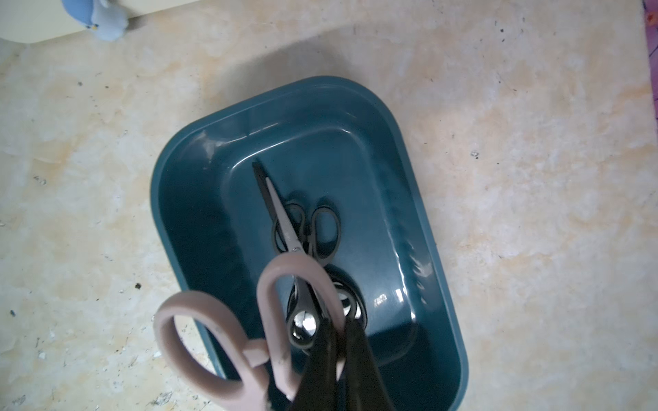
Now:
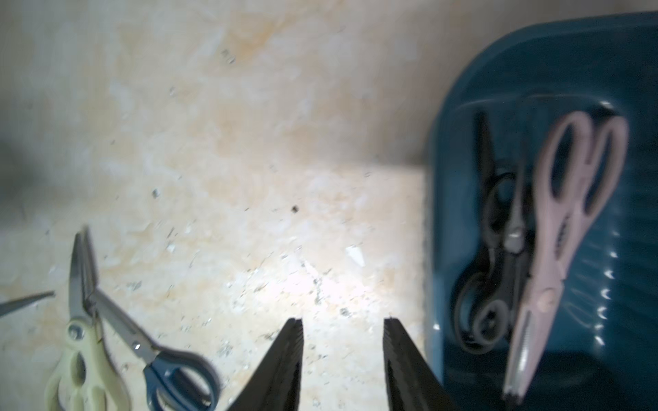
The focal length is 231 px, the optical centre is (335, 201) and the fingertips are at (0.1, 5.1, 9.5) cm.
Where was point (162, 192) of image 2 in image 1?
[19, 309]
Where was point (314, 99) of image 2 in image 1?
[123, 192]
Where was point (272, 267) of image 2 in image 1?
[136, 341]
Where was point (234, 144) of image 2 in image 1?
[68, 249]
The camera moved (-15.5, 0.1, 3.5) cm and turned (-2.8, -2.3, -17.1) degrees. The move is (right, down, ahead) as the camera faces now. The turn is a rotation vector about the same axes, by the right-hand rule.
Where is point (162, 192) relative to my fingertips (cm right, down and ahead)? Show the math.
In image 1: (19, 309)
Lens distortion: small
With the camera's turn undone = (19, 309) rotated by (2.8, 2.3, 17.1) degrees = (33, 201)
Parallax in x = 33 - 162 = -129 px
Pixels from centre = 33 - 335 = -302 px
Depth = (focal length · move right - pixels from centre · move ahead) / parallax = (231 · (-15.5) - (-302) · 3.5) / (-129) = (-3580.5 - (-1057)) / (-129) = -2523.5 / (-129) = 19.6 cm
Right of the camera = (x - centre x) · depth / focal length = (162 - 335) · 19.6 / 231 = -14.7 cm
Down from the camera = (y - centre y) · depth / focal length = (192 - 201) · 19.6 / 231 = -0.8 cm
From the fingertips = (right, down, depth) - fingertips = (-14.7, -0.8, 19.6) - (0.1, 5.1, 9.5) = (-14.8, -5.9, 10.1) cm
Would closing now pinch that exact spot? no
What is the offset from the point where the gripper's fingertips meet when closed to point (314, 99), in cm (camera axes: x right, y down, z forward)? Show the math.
In image 1: (123, 192)
Lens distortion: small
With the camera's turn undone = (123, 192) rotated by (2.8, 2.3, 17.1) degrees = (151, 122)
Parallax in x = 151 - 314 = -163 px
Pixels from centre = 151 - 335 = -184 px
Depth = (focal length · move right - pixels from centre · move ahead) / parallax = (231 · (-15.5) - (-184) · 3.5) / (-163) = (-3580.5 - (-644)) / (-163) = -2936.5 / (-163) = 18.0 cm
Right of the camera ≈ -1.7 cm
Down from the camera ≈ -7.4 cm
From the fingertips = (right, down, depth) - fingertips = (-1.7, -7.4, 18.0) - (0.1, 5.1, 9.5) = (-1.8, -12.5, 8.5) cm
Would closing now pinch that exact spot? no
